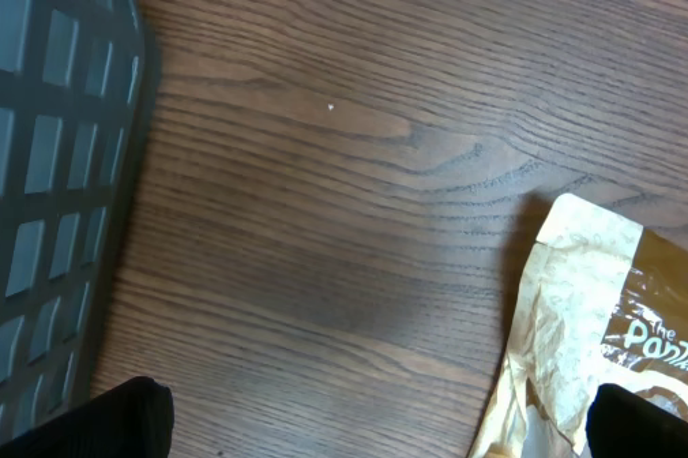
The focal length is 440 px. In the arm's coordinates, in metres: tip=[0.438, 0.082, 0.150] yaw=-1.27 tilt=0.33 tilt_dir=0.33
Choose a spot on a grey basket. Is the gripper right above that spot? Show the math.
Grey basket: at (41, 62)
Spot straight below the gripper: (375, 271)
Error right in the image ~ -0.102 m
Error up in the image ~ 0.083 m
Image right, in the arm's axes = (cos(yaw), sin(yaw)) = (cos(-1.27), sin(-1.27)) = (0.296, -0.955)
Image up, in the arm's axes = (-sin(yaw), cos(yaw)) = (0.955, 0.296)
Move = error right * image right + error up * image up = -0.102 * (0.296, -0.955) + 0.083 * (0.955, 0.296) = (0.049, 0.122) m
New position = tip + move = (0.438, 0.082) + (0.049, 0.122) = (0.487, 0.204) m
Length of the move = sqrt(0.049**2 + 0.122**2) = 0.131 m
Lined up (within 0.02 m)? 0.131 >= 0.02, so no
